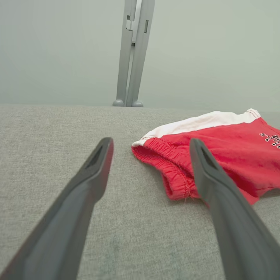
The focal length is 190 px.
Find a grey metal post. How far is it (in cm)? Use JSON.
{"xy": [137, 55], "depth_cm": 60.1}
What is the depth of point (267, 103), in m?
0.874
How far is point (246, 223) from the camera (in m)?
0.061
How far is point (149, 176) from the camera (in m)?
0.221
